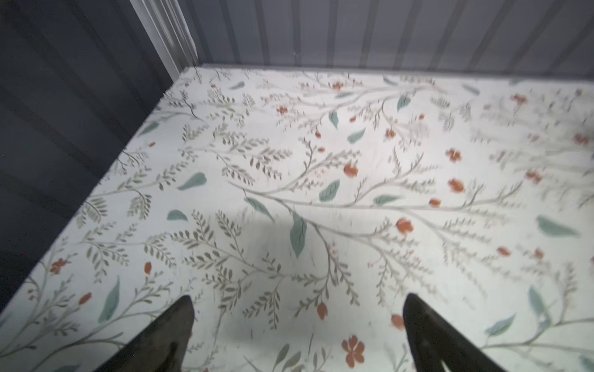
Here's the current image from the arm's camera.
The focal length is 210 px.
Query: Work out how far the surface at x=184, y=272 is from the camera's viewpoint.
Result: Roughly 0.183 m.
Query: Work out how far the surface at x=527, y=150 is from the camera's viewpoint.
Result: Roughly 0.233 m.
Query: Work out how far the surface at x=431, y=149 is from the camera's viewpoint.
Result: Roughly 0.240 m.
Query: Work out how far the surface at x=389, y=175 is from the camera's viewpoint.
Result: Roughly 0.225 m.
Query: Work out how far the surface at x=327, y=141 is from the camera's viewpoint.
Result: Roughly 0.255 m.
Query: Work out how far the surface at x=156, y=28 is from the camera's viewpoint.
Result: Roughly 0.337 m.
